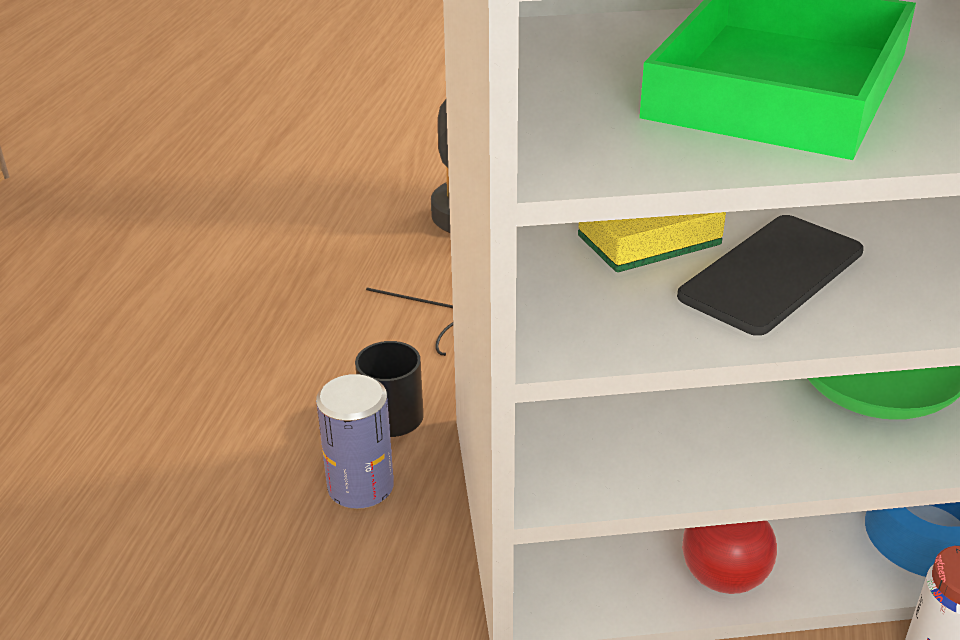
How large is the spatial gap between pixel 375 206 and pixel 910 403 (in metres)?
0.835

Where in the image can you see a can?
(355, 440)

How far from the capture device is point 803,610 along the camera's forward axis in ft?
3.110

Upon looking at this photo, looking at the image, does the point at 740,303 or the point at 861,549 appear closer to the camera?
the point at 740,303

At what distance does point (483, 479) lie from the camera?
2.884 ft

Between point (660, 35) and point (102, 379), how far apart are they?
73.8 cm

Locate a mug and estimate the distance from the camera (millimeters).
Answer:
(397, 389), 1125 millimeters

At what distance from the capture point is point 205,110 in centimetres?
182.3

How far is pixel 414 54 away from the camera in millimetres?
2008

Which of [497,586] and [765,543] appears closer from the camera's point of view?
[497,586]

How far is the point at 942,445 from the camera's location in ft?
2.976

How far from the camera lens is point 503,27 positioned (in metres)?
0.604

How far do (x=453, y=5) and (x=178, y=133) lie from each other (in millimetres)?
1047

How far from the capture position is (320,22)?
2145 millimetres

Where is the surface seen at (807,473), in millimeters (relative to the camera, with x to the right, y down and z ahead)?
(263, 123, 882)

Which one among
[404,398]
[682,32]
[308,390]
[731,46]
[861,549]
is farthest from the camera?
[308,390]

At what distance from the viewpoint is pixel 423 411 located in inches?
46.98

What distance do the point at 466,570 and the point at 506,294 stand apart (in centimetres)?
39.1

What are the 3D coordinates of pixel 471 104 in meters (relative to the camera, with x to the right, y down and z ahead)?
(-0.006, -0.144, 0.737)
